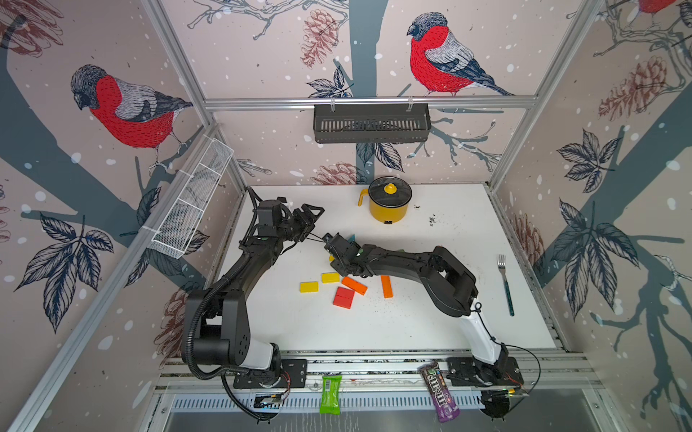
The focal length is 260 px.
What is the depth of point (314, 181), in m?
1.26
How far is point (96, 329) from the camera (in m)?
0.51
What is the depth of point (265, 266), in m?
0.61
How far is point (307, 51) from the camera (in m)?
0.85
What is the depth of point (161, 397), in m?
0.72
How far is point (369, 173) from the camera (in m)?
1.23
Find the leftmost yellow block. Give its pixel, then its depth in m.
(309, 287), 0.920 m
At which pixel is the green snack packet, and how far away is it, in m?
(331, 385), 0.716 m
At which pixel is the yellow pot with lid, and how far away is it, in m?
(389, 198), 1.044 m
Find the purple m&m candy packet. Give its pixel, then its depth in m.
(447, 409), 0.682 m
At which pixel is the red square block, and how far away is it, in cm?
(344, 297), 90.7 cm
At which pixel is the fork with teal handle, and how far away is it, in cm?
(501, 258), 96.2 cm
